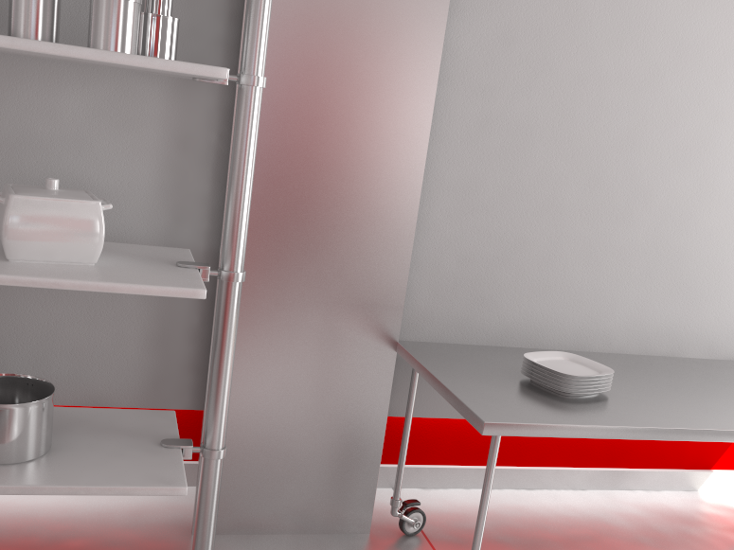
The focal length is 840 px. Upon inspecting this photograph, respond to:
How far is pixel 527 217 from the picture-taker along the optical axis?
2.81 metres

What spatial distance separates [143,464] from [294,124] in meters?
1.05

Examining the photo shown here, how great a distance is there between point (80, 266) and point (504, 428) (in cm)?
111

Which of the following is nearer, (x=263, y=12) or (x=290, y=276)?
(x=263, y=12)

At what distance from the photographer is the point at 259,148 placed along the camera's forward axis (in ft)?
8.05

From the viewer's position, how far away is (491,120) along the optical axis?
271 cm

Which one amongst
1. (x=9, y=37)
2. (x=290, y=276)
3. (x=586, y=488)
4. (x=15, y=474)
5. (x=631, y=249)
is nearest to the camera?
(x=9, y=37)

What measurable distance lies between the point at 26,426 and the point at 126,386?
0.51 metres

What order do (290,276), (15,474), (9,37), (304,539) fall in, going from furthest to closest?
(304,539) → (290,276) → (15,474) → (9,37)

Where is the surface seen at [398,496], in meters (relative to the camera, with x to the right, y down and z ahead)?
(0.10, 0.74, 2.78)

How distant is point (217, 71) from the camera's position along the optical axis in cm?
189

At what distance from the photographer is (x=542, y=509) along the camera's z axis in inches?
126

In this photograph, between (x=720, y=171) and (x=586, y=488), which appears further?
(x=586, y=488)

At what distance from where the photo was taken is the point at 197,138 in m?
2.47

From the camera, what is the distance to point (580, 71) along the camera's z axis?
9.04 feet

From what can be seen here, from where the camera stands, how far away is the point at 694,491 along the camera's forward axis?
3.61m

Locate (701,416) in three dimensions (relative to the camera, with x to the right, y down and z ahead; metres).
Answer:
(0.93, 0.40, 2.36)

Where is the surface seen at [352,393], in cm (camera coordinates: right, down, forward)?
(-5, 38, 270)

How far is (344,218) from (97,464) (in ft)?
3.31

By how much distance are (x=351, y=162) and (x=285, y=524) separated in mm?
1199

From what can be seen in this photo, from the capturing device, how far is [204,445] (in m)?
2.33

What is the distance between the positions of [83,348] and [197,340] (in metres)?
0.34
